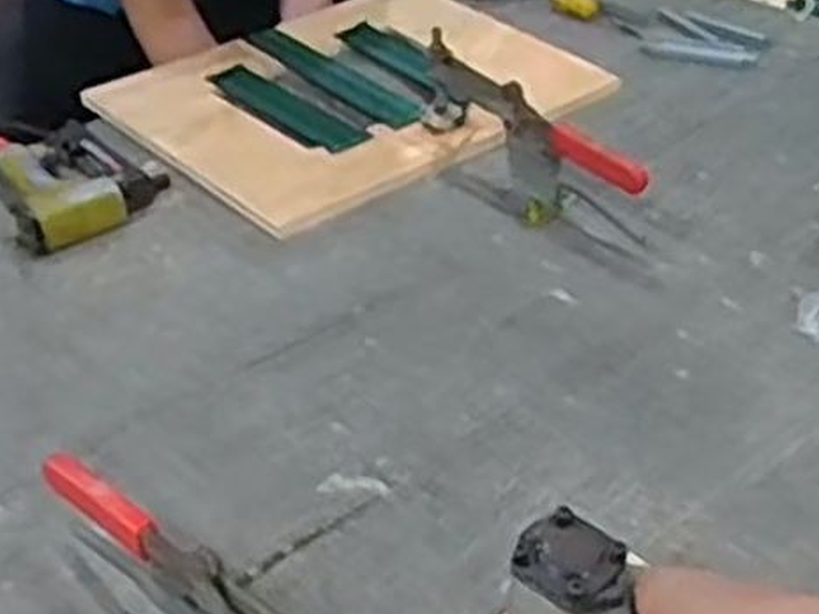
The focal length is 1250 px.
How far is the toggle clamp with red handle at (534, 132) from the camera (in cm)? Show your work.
Edge pixels: (426, 50), (642, 194)
Physical size ≈ 23.5 cm
Apparent size = √((642 − 426)² + (194 − 50)²) = 260 px
Depth = focal length × physical size ÷ apparent size = 1250 × 23.5 ÷ 260 = 113.0 cm
